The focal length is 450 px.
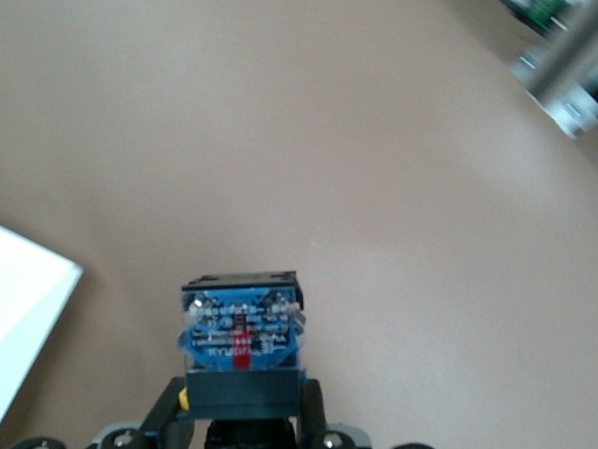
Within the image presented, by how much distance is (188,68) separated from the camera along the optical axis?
1.432ft

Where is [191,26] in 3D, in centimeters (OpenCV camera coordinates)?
(-10.7, -19.6, 44.7)

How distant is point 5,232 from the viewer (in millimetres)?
333

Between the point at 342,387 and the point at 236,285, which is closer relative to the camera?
the point at 236,285

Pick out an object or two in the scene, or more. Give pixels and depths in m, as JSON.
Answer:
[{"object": "button", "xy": [240, 363], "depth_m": 0.126}]

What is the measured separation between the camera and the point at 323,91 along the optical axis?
423 mm

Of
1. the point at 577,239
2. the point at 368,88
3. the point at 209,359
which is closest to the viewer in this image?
the point at 209,359

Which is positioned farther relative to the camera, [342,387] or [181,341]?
[342,387]

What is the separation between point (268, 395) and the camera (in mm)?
126

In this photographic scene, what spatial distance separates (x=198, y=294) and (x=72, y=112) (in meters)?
0.383

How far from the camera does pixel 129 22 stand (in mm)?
452

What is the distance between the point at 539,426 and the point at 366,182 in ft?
0.776

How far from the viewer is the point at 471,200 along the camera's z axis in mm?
393

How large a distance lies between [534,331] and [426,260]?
10.1cm

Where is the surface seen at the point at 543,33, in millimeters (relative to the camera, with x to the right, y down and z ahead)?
(218, -170, 418)

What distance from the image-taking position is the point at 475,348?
1.202 ft

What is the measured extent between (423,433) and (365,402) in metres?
0.050

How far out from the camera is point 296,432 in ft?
0.468
